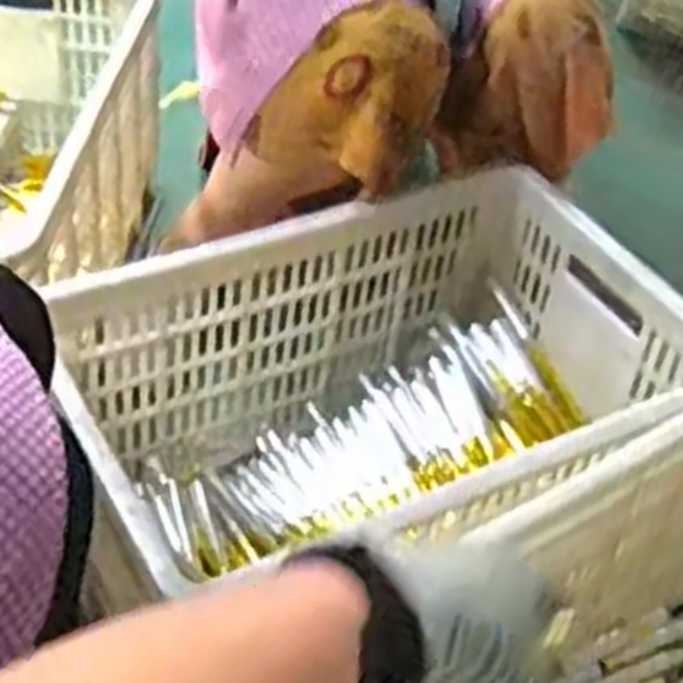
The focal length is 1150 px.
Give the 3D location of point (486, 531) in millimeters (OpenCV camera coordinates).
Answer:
(87, 114, 705)

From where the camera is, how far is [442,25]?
90.2 cm

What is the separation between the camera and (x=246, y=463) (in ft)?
3.219

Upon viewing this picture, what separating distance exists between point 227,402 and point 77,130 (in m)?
0.260

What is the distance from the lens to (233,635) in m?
0.341

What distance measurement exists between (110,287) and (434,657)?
0.497 m

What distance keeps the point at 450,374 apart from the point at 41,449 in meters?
0.532

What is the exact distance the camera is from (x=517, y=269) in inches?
39.07

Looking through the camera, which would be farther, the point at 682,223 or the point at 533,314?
the point at 682,223

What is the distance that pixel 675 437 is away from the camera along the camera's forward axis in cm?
77.4

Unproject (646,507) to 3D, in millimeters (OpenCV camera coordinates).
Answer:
(210, 114, 811)

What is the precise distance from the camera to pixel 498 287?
1.016 m

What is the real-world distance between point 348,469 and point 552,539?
0.264m

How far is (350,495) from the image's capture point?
94.2cm

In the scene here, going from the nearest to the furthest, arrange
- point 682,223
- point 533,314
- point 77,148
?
1. point 77,148
2. point 533,314
3. point 682,223

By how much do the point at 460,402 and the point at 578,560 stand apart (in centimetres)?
23.4

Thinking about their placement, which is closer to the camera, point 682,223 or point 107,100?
point 107,100

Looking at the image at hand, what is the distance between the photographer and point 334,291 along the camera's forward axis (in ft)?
3.157

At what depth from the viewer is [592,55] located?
896mm

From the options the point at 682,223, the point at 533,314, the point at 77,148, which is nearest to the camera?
the point at 77,148

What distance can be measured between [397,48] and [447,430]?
1.058 feet

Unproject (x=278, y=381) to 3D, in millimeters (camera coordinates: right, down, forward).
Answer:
(-55, 34, 1000)
